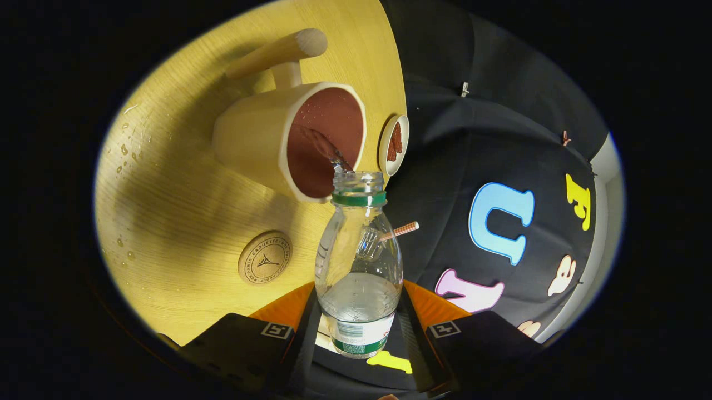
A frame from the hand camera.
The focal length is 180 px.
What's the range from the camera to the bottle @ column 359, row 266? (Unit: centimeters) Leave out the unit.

9.7

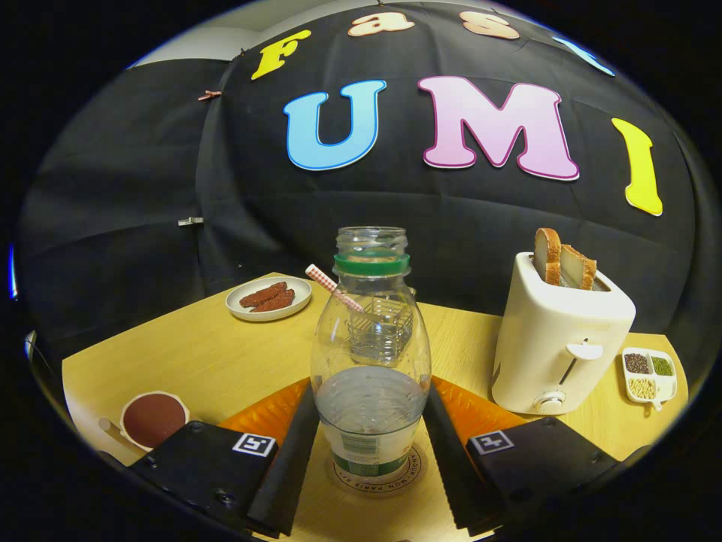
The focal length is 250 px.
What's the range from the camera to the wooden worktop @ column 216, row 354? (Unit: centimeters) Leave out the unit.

32.9

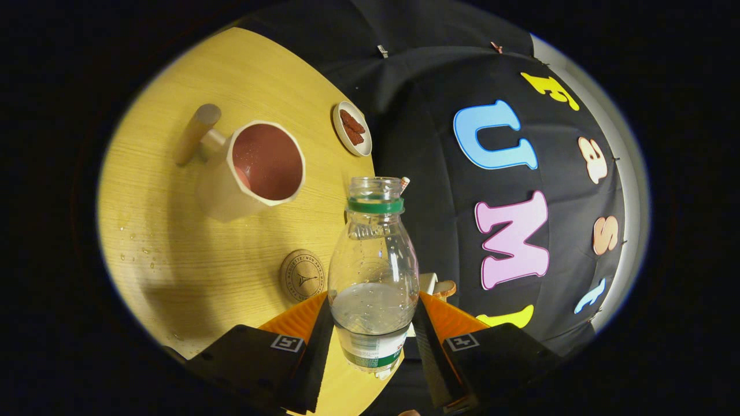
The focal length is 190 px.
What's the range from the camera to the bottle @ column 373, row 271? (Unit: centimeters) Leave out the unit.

10.0

